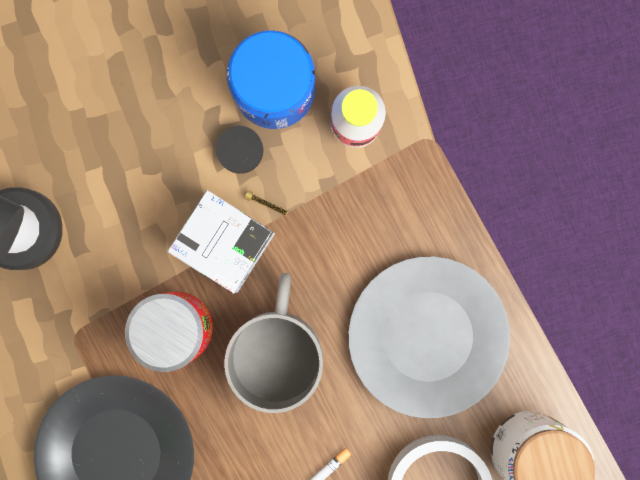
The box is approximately 0.2 ft in width.
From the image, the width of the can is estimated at 0.2 ft.
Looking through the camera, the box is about 4.2 ft away.
